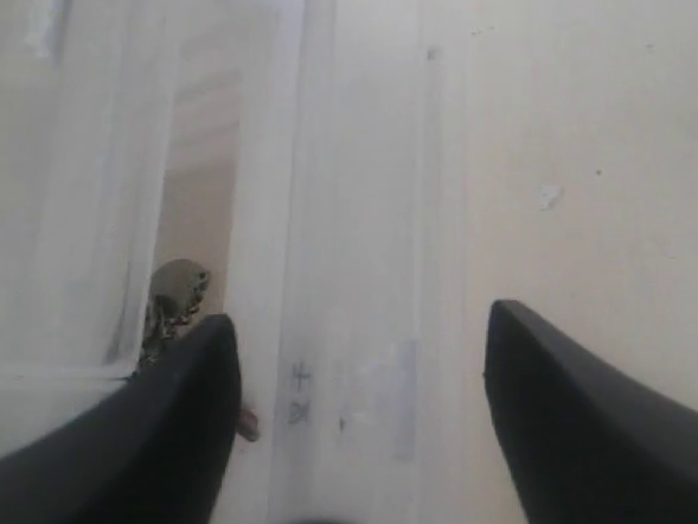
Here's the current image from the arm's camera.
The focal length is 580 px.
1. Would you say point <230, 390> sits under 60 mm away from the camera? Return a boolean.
False
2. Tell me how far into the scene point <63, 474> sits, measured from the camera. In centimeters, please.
6.5 cm.
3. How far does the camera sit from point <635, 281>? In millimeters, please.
217 mm.
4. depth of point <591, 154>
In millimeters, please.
236 mm.
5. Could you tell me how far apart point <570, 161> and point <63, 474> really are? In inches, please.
8.8 in.
